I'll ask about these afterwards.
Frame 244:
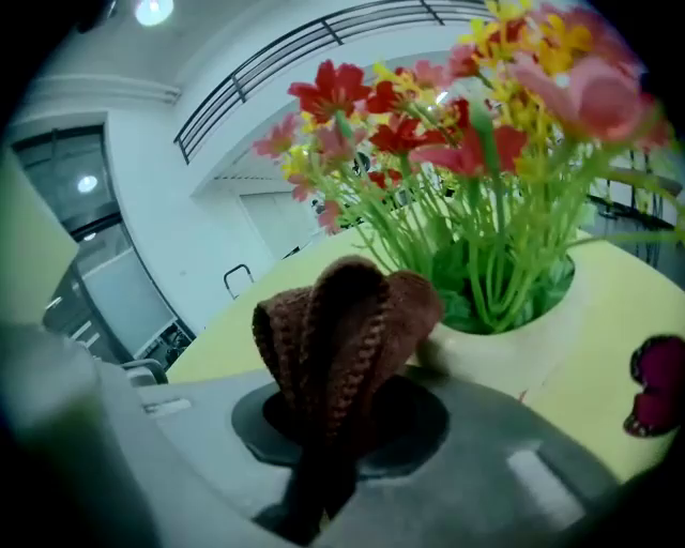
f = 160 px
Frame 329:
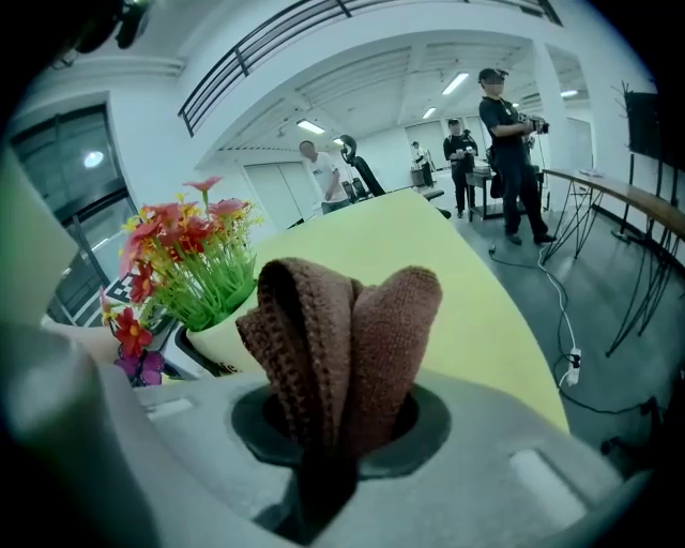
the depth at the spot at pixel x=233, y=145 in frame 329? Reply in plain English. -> The distance from the camera to the spot at pixel x=233, y=145 in frame 329 is 7.9 ft.
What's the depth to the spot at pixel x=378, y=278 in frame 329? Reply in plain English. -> The spot at pixel x=378, y=278 in frame 329 lies at roughly 0.8 ft from the camera.
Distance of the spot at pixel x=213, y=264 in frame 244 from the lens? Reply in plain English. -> The camera sees the spot at pixel x=213, y=264 in frame 244 at a depth of 7.5 ft.
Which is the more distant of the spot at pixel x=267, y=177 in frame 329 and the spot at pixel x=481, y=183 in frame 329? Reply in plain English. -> Comparing how far the spot at pixel x=267, y=177 in frame 329 and the spot at pixel x=481, y=183 in frame 329 are from the camera, the farther is the spot at pixel x=267, y=177 in frame 329.
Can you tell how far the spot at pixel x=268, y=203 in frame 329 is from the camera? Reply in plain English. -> From the lens, the spot at pixel x=268, y=203 in frame 329 is about 12.4 ft away.
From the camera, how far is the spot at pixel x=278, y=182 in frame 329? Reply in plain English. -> In camera coordinates, the spot at pixel x=278, y=182 in frame 329 has a depth of 13.8 ft.
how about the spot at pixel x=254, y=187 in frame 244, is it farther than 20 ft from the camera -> No.
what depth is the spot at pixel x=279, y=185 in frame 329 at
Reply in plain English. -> The picture puts the spot at pixel x=279, y=185 in frame 329 at a depth of 13.9 ft.
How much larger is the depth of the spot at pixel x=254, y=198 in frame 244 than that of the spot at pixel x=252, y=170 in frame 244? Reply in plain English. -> Along the optical axis, the spot at pixel x=254, y=198 in frame 244 is offset behind the spot at pixel x=252, y=170 in frame 244 by 2.1 ft.
